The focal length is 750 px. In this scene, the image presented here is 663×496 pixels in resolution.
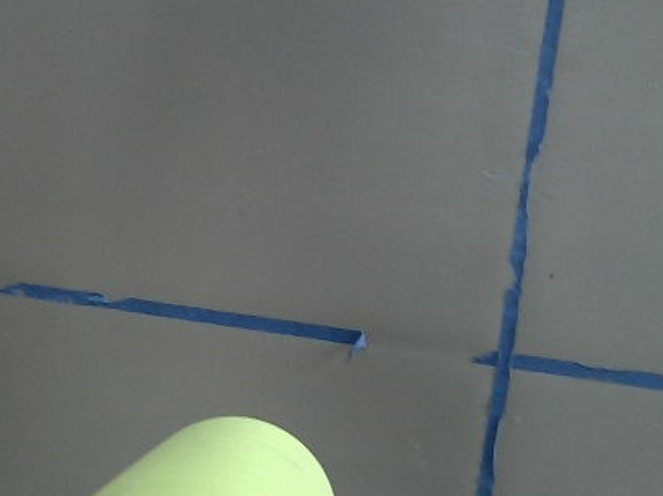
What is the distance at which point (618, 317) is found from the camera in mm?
484

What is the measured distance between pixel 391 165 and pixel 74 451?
0.960 ft

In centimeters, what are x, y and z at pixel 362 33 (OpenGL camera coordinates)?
(2.0, 14.4, -50.7)

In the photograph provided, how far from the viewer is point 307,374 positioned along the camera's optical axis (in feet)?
1.637

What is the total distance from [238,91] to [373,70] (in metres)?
0.092

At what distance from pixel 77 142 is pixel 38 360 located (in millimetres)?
156

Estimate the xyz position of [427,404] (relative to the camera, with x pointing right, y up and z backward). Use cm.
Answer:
(6.2, -10.1, -49.1)

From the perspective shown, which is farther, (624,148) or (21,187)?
(21,187)

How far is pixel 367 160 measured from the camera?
0.503 metres

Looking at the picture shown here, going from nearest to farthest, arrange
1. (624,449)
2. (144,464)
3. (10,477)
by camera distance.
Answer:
1. (144,464)
2. (624,449)
3. (10,477)

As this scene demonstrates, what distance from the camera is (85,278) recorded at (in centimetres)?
51.5

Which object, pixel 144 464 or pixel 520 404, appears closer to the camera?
pixel 144 464

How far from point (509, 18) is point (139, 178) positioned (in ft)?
0.880

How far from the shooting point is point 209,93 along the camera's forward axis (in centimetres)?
51.4

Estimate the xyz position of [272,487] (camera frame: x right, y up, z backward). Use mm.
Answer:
(-14, -57, -177)

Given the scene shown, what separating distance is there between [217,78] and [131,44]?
68 millimetres

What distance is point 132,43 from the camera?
20.52 inches

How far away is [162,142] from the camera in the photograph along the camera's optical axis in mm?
516

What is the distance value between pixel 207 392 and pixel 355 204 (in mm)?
162

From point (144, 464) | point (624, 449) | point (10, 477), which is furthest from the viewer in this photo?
point (10, 477)

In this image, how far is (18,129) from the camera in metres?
0.525

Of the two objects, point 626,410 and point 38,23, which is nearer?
point 626,410

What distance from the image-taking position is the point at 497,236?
49.3 cm
